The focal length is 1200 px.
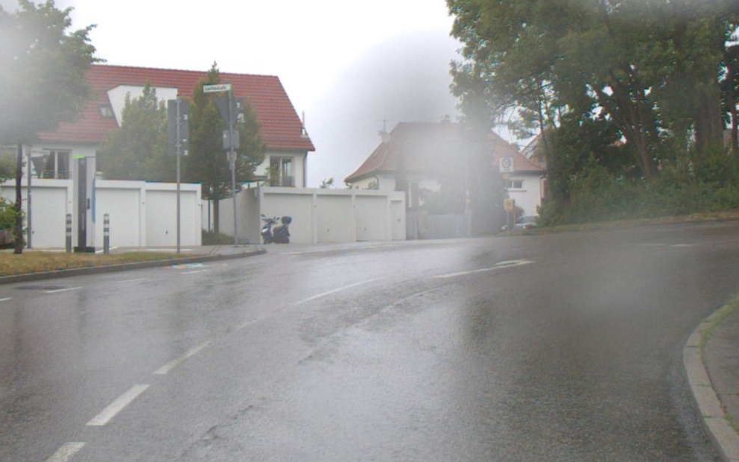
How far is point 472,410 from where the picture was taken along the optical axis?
25.6 feet

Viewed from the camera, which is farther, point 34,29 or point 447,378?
point 34,29

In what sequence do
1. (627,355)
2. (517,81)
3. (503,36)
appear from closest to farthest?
(627,355), (503,36), (517,81)

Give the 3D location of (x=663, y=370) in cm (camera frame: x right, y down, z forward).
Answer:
(224, 101, 950)

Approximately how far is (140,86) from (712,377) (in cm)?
6043

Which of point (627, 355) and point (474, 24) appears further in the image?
point (474, 24)

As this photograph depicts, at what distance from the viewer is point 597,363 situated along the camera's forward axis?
9.70 m

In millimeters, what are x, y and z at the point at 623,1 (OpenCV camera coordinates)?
(9568, -8233, 45803)

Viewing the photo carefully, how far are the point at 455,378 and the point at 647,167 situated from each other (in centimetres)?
3913

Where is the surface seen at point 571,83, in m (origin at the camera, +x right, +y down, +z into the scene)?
(7.31, -5.09, 44.04)

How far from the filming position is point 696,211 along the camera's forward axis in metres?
40.2

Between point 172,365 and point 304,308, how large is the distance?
4.40 metres

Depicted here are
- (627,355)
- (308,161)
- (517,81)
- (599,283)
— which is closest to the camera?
(627,355)

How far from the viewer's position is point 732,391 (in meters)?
8.09

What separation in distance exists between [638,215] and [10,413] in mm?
37087

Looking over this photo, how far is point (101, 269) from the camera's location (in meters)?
20.6

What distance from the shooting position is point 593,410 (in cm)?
808

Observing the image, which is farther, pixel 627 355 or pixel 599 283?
pixel 599 283

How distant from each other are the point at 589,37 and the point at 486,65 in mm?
8773

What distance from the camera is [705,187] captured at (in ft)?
137

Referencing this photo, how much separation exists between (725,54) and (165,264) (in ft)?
111

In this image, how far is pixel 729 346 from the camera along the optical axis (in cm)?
1001

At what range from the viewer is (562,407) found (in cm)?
784
